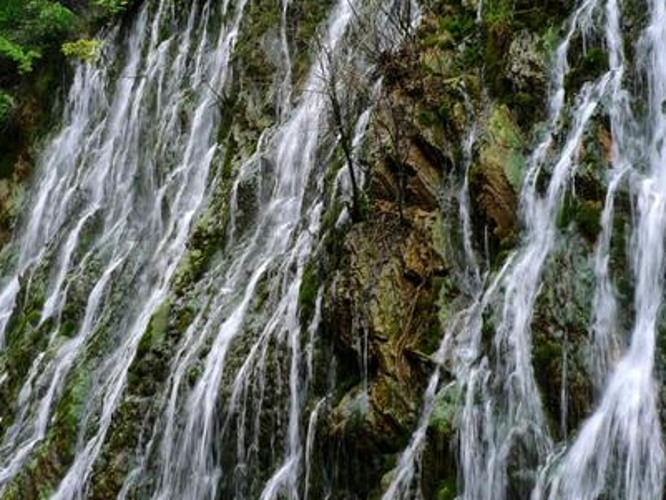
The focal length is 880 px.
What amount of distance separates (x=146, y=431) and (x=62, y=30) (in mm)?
12063

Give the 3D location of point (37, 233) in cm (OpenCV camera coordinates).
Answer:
(-578, -32, 1692)

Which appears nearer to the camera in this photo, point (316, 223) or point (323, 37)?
point (316, 223)

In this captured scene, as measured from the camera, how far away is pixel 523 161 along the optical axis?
344 inches

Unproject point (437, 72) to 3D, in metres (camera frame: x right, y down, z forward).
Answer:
(1.17, -1.99, 9.90)

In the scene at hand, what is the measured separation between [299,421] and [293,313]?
1.27 meters

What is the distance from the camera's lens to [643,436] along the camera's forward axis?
6.67 m

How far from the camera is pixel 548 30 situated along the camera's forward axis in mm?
9425

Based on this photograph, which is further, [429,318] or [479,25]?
[479,25]

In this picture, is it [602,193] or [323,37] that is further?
[323,37]

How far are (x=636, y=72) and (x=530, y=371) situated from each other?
3.12 metres

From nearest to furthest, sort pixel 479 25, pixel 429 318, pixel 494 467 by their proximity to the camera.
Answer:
pixel 494 467, pixel 429 318, pixel 479 25

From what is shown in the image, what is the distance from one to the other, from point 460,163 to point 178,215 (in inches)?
236

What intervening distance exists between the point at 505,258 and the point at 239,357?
3.21 meters

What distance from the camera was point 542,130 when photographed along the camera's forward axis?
29.0 ft

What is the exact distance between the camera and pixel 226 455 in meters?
9.25

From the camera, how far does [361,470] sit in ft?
26.7

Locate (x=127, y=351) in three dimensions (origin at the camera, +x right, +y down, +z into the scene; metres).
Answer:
(-2.85, 1.40, 12.05)

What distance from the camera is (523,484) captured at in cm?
702

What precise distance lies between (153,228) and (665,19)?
27.9 ft

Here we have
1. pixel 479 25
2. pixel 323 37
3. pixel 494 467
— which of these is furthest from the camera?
pixel 323 37

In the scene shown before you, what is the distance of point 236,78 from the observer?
1453cm

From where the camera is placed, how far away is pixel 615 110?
329 inches
